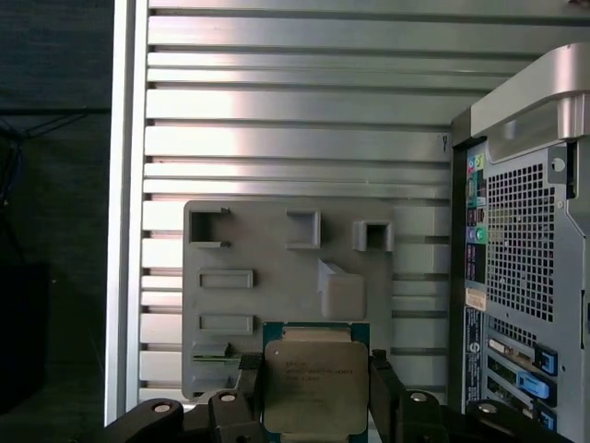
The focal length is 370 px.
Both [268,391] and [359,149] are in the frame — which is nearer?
[268,391]

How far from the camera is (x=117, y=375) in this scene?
386mm

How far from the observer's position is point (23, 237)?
4.076 ft

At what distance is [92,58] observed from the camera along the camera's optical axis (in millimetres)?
1272

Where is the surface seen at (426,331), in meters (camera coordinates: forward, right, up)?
(0.388, 0.142, -0.113)

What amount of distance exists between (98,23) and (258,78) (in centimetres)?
122.8

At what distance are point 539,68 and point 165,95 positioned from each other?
33.9 centimetres

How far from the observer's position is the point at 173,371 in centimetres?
38.6

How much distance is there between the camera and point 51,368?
122.5cm

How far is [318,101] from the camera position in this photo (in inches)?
15.41

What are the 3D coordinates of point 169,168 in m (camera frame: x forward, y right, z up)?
(0.391, -0.133, 0.061)

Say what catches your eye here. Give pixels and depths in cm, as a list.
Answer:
- counter (277,92): 39.2 cm
- grey tray (277,231): 38.2 cm

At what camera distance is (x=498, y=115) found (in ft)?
0.949

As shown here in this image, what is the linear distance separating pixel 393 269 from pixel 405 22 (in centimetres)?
26.7

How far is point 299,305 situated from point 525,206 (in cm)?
22.2

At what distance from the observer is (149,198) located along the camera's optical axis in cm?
39.3

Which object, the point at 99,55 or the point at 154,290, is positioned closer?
the point at 154,290

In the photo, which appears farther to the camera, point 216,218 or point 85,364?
point 85,364
